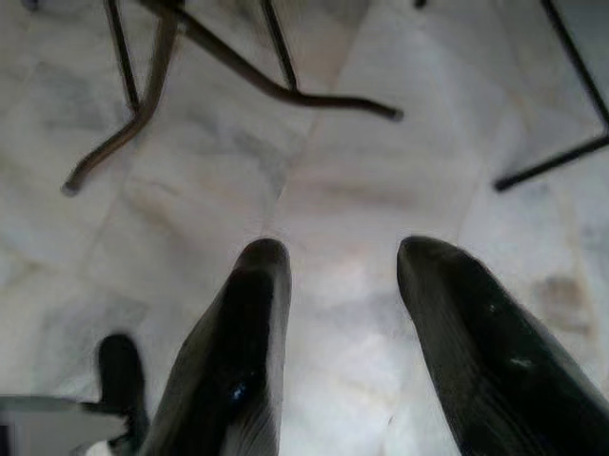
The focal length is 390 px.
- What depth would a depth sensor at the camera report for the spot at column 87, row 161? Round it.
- 62 cm
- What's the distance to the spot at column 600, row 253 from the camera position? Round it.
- 71 cm
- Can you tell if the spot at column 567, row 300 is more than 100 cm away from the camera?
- No
